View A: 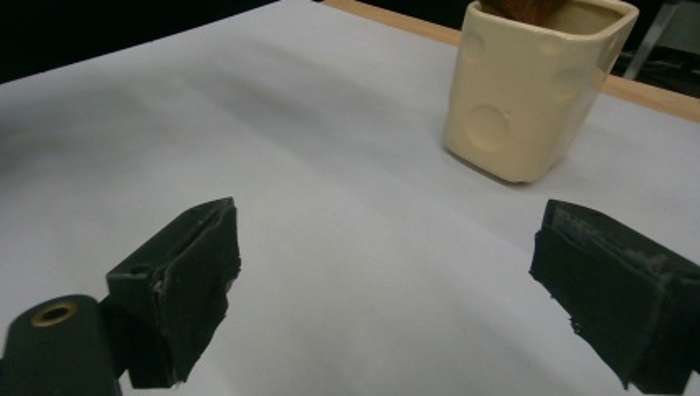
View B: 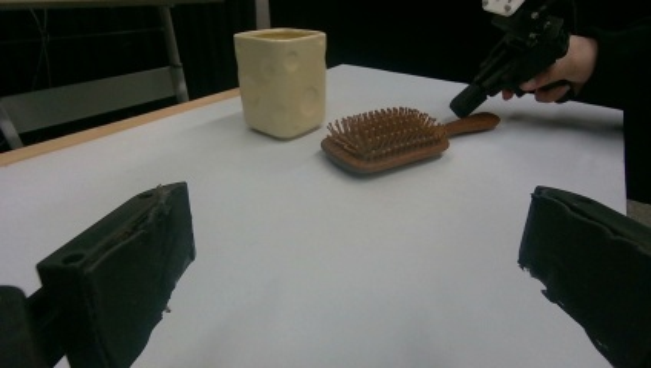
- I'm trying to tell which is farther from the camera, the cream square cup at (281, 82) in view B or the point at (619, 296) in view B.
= cream square cup at (281, 82) in view B
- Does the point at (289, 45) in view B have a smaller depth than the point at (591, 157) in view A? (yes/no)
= No
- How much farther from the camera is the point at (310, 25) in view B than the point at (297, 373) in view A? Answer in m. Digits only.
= 1.32
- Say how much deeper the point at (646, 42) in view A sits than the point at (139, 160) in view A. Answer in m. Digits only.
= 1.04
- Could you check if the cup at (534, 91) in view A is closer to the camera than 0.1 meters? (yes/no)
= No
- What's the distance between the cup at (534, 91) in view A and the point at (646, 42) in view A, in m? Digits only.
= 1.59
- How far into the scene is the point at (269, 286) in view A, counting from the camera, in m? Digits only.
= 0.21
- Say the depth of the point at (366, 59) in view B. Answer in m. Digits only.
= 1.41
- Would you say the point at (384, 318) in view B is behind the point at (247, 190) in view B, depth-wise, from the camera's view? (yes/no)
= No
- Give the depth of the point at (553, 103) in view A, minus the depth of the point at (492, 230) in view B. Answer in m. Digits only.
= -0.05
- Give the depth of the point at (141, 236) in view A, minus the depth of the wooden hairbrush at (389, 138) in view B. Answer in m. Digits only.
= -0.10
